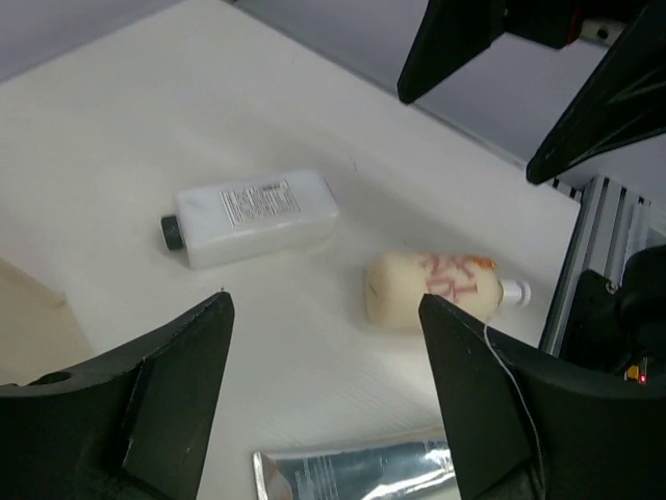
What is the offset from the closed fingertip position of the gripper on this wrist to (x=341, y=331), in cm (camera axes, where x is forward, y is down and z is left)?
(26.3, 6.0, -0.9)

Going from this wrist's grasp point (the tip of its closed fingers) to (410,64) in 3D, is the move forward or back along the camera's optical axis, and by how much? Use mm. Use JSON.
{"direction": "forward", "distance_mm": 60}

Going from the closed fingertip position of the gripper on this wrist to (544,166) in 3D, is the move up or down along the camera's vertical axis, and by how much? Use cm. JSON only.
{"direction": "up", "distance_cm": 5.4}

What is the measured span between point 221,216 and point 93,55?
35.5 centimetres

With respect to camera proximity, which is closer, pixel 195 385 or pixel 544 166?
pixel 195 385

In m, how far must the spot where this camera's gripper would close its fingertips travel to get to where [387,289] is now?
0.232

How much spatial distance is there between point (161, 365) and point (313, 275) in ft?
1.159

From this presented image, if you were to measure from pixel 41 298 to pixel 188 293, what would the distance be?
129 mm

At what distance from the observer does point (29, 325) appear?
1.157 feet

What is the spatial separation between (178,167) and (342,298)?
0.250 metres

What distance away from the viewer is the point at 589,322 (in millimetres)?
447

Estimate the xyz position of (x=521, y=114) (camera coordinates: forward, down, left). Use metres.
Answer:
(0.636, -0.221, -0.296)

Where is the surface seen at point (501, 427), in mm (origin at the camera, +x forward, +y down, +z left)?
(84, 36, -35)

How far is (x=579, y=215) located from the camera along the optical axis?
61.0 cm

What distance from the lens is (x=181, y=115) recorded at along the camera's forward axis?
0.526m

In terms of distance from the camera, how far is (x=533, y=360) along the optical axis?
0.283 feet

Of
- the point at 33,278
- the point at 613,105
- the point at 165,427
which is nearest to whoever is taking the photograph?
the point at 165,427

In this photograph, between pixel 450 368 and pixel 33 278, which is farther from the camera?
pixel 33 278

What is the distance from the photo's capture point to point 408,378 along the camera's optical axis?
0.401 m

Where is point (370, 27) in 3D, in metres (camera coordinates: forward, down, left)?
(0.669, -0.376, -0.060)

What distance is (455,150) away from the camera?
604 millimetres

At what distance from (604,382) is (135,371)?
8.7cm

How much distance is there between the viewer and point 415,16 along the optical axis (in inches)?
24.43

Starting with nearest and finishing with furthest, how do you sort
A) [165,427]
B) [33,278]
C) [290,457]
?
[165,427] → [290,457] → [33,278]

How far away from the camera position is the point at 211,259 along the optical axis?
1.337 ft

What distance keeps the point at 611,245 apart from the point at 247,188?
1.648ft
